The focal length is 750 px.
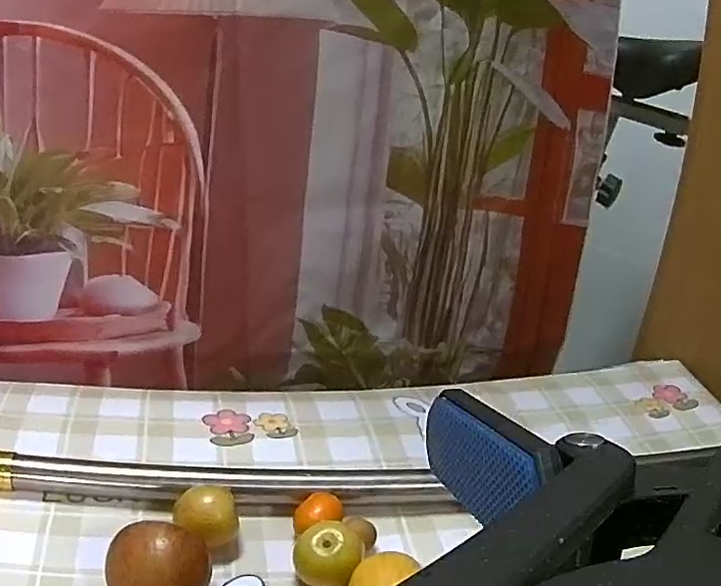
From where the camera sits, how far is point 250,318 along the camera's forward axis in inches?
34.04

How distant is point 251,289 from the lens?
0.848 metres

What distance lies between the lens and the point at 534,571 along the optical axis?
0.249 feet

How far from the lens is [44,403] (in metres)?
0.618

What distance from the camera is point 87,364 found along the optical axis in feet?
2.677

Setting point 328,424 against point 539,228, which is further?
point 539,228

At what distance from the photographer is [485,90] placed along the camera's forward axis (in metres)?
0.820

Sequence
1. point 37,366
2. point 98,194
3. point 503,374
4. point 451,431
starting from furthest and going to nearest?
1. point 503,374
2. point 37,366
3. point 98,194
4. point 451,431

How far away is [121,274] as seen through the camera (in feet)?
2.587

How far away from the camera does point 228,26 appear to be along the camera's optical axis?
70.2 cm

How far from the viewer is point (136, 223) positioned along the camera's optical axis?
0.767 metres

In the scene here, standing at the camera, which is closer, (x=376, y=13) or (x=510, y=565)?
(x=510, y=565)

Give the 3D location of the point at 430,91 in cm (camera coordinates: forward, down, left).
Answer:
(80.2, -21.9, -8.3)

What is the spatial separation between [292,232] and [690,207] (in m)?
0.455

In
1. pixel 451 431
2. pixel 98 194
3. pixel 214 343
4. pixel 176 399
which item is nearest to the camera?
pixel 451 431

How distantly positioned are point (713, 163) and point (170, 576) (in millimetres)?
664

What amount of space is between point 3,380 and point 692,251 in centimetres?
80.1

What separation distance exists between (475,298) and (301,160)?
11.49 inches

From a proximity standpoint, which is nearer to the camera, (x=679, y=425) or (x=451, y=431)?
(x=451, y=431)

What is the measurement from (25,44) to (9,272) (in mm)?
252

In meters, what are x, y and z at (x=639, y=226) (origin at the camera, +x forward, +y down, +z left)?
(1.255, -0.104, -0.502)

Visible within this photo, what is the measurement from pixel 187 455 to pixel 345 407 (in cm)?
16.4

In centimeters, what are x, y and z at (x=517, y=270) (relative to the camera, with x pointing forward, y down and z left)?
(93.3, -2.5, -20.1)
